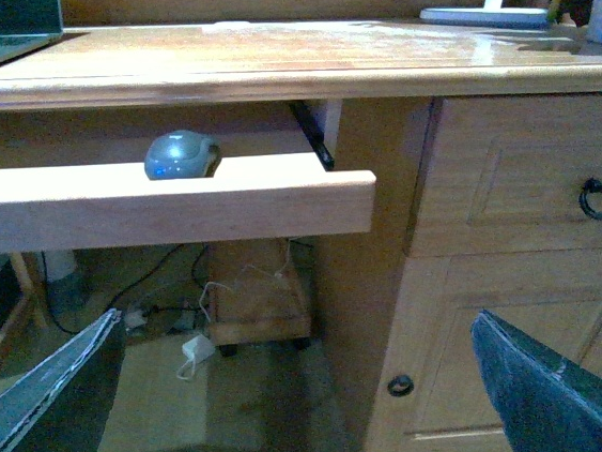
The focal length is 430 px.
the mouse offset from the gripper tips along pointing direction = 242 mm
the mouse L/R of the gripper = left
